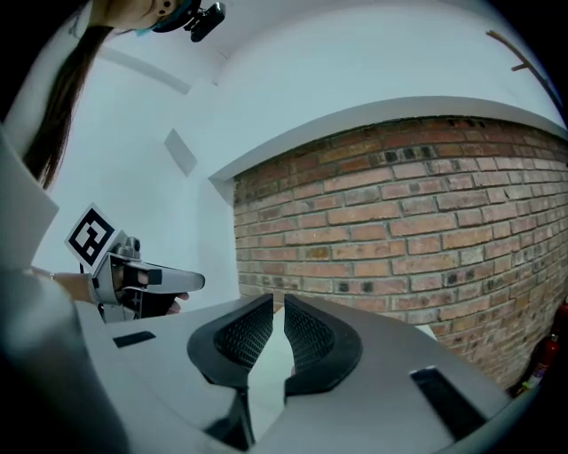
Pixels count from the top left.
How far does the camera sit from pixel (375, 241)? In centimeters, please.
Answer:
36.0
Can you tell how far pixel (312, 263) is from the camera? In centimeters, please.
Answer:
45.6
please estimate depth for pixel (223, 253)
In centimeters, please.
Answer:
60.6
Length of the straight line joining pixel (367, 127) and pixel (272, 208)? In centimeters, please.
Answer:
49.3
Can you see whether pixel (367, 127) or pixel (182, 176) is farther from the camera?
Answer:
pixel (182, 176)
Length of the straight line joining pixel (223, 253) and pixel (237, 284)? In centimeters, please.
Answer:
17.7
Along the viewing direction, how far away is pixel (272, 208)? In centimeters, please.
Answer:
56.1
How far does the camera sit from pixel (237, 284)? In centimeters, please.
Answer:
63.1
